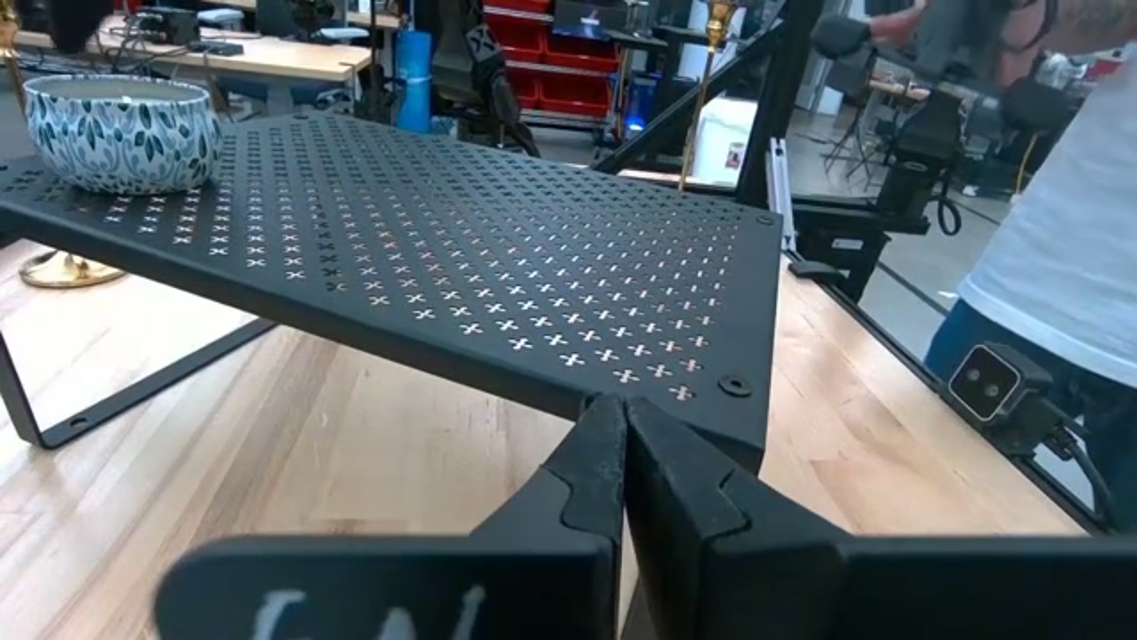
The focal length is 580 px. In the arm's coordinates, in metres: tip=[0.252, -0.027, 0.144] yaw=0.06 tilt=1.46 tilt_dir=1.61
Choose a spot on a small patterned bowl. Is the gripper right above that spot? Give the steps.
Small patterned bowl: pixel (121, 130)
Going straight down, the gripper lands: below the image
Offset right in the image ~ -0.179 m
Offset up in the image ~ 0.128 m
Image right, in the arm's axes = (cos(yaw), sin(yaw)) = (cos(0.06), sin(0.06)) = (0.998, 0.060)
Image up, in the arm's axes = (-sin(yaw), cos(yaw)) = (-0.060, 0.998)
Move = offset right * image right + offset up * image up = -0.179 * (0.998, 0.060) + 0.128 * (-0.060, 0.998) = (-0.186, 0.117) m
New position = tip + move = (0.252, -0.027) + (-0.186, 0.117) = (0.066, 0.090) m
Length of the move = sqrt((-0.186)**2 + 0.117**2) = 0.220 m
Lined up (within 0.02 m)? 0.220 >= 0.02, so no
